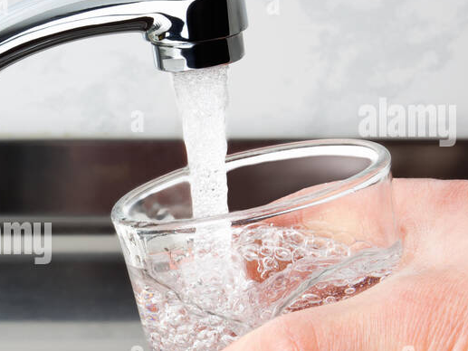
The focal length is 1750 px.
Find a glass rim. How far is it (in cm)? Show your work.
Location: (274, 206)
Edge pixels: (109, 216), (390, 157)
Size in pixels = √((390 - 109)² + (216 - 157)²) = 287 px
True size ≈ 7.8 cm
Depth = focal length · true size / size in pixels = 1750 · 7.8 / 287 = 47.6 cm
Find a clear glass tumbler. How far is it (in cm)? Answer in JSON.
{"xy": [251, 284], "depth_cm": 46.7}
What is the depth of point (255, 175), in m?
0.521
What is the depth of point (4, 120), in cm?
72.2
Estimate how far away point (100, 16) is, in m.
0.467
